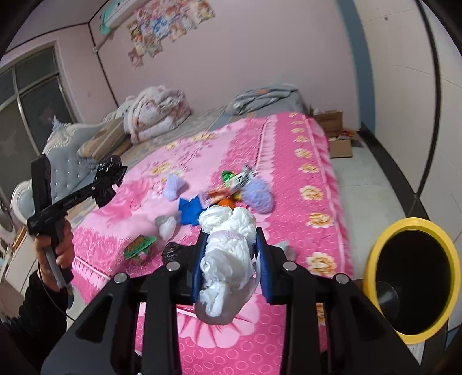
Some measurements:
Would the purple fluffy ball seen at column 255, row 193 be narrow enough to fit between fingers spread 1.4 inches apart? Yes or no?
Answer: No.
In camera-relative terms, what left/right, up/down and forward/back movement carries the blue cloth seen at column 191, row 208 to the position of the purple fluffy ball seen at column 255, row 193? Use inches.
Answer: right: 5, up: 2 and back: 3
